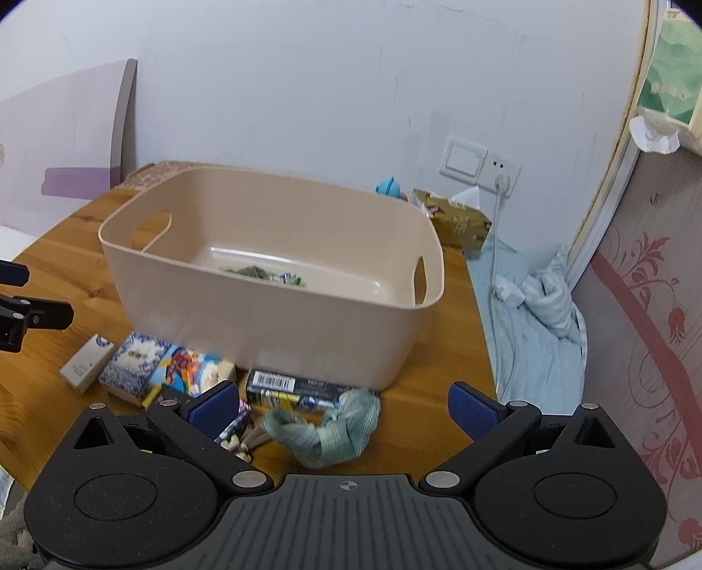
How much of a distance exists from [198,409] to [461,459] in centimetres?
7.9

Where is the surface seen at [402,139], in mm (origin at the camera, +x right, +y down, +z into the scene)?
(115, -357, 619)

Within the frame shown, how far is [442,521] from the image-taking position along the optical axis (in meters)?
0.045

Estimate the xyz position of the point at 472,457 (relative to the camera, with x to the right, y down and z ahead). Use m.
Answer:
(0.028, 0.034, 0.065)

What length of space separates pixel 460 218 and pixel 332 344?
0.405 m

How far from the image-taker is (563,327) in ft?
1.739

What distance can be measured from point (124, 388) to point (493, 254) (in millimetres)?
671

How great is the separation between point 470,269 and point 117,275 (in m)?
0.574

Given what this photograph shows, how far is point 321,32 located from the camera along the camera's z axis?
1.601ft

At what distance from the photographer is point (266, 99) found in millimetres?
594

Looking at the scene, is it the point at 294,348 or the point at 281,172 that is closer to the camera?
the point at 294,348

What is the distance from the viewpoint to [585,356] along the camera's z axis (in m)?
0.536

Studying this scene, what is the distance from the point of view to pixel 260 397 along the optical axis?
25.4 cm

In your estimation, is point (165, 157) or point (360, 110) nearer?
point (360, 110)

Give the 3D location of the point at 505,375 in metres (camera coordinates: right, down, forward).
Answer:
(0.237, 0.100, 0.449)

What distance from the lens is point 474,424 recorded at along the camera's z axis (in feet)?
0.361

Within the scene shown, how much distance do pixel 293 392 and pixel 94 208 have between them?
0.556 m

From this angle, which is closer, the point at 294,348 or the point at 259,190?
the point at 294,348

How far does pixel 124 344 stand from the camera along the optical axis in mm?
256

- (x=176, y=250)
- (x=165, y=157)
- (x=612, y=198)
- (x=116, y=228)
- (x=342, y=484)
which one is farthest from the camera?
(x=165, y=157)

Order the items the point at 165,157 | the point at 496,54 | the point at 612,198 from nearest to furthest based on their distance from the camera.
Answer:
the point at 496,54 → the point at 612,198 → the point at 165,157

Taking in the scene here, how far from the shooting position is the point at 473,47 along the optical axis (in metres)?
0.463

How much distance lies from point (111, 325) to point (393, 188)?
0.522 meters
